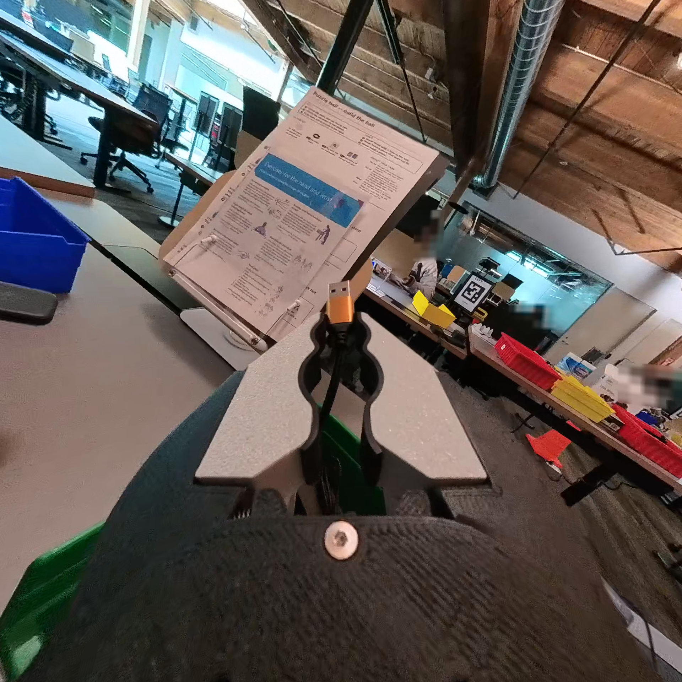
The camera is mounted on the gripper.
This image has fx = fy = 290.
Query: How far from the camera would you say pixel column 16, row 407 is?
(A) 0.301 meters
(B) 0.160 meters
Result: (A)
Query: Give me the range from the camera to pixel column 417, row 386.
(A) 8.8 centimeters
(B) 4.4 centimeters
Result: (A)
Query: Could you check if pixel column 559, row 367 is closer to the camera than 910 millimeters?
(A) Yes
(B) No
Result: (B)
